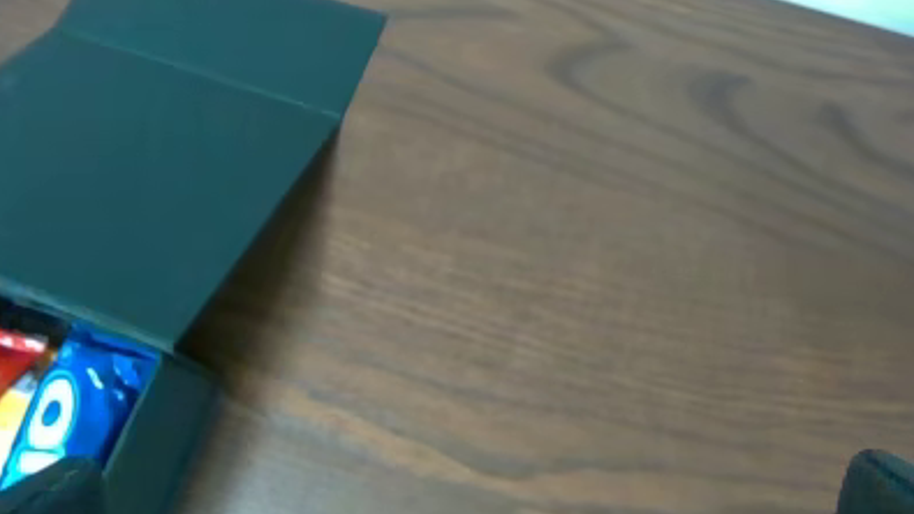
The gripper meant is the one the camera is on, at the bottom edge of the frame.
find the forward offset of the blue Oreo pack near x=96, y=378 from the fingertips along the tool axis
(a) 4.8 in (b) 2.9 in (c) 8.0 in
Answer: c
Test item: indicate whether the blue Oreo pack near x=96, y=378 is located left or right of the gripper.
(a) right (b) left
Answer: b
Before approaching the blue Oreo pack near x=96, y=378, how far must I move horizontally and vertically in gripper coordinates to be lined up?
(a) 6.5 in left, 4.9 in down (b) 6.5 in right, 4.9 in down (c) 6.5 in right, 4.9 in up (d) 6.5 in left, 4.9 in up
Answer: a
